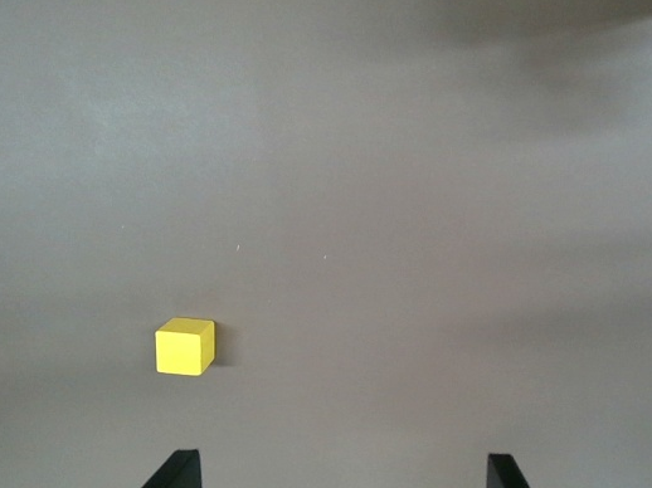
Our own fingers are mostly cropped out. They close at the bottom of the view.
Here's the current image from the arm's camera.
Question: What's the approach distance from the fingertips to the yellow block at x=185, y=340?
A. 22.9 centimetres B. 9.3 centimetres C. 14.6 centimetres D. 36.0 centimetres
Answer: D

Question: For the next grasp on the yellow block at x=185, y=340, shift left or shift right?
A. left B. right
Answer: A

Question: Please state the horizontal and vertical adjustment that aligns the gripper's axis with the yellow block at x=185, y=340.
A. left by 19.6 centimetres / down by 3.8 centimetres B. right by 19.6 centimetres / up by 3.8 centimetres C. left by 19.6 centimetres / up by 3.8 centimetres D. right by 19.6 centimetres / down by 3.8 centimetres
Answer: A

